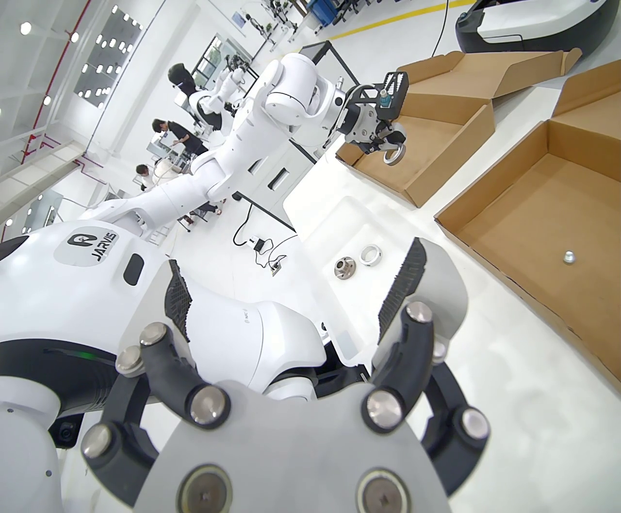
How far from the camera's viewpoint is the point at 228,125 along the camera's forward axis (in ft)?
6.348

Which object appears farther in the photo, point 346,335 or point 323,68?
point 323,68

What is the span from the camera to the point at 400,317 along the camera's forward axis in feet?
0.252

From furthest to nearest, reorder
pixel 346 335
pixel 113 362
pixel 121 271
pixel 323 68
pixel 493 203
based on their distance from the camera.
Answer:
1. pixel 323 68
2. pixel 346 335
3. pixel 493 203
4. pixel 121 271
5. pixel 113 362

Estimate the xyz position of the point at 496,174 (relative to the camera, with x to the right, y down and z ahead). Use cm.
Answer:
(31.4, -11.9, 34.7)

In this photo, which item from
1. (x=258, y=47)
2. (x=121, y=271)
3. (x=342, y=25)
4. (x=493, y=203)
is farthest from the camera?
(x=258, y=47)

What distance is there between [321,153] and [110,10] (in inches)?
241.68

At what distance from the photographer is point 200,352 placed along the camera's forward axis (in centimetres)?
39.5

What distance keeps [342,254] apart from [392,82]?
365 mm

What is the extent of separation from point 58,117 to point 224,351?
727.2cm

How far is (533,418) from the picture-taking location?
0.798ft

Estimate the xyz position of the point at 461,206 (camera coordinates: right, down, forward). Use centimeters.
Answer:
(26.7, -7.0, 36.8)

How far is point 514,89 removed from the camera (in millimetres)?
391

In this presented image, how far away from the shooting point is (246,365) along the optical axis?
1.459 ft

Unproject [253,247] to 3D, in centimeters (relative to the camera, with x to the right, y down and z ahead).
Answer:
(-54.3, -2.7, 278.7)

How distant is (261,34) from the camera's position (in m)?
4.205

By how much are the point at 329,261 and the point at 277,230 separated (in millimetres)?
1957

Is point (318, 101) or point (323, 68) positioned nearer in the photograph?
point (318, 101)

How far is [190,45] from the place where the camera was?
14.535 feet

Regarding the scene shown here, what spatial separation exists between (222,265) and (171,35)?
4.717m

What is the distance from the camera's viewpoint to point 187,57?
453.5cm

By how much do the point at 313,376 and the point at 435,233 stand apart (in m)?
0.410

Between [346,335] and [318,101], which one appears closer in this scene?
[318,101]
